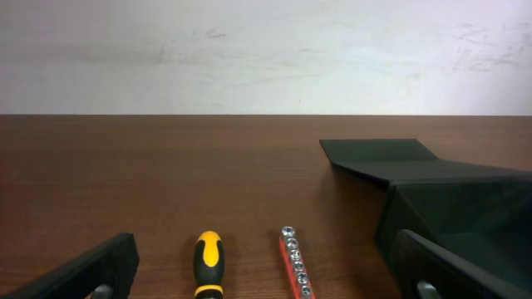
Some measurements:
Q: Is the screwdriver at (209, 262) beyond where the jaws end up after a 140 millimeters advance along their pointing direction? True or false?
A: False
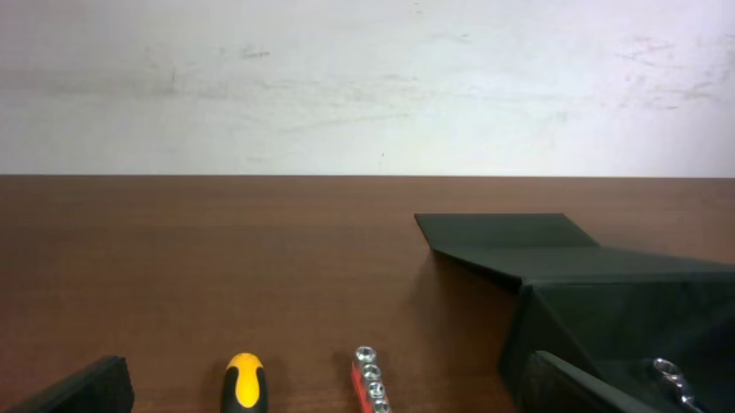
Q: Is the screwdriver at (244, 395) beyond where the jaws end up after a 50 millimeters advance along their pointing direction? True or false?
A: True
